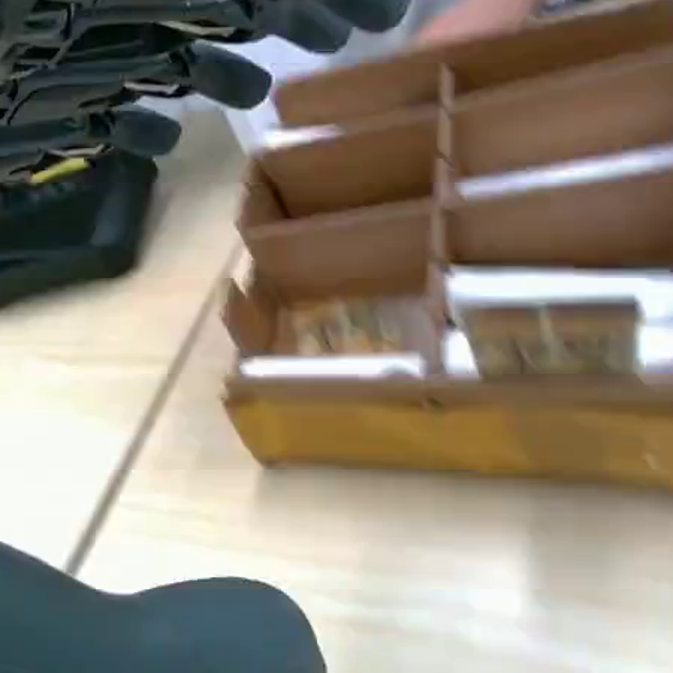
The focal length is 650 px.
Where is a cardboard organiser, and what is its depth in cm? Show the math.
Pixel: (420, 124)
Edges: (475, 41), (475, 471)
Size in the image = 471 - 41 = 430 px
Real size ≈ 20.1 cm
Depth = focal length · real size / size in the image = 650 · 20.1 / 430 = 30.4 cm
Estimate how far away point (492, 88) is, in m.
0.311
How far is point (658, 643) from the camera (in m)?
0.224
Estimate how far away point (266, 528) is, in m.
0.320
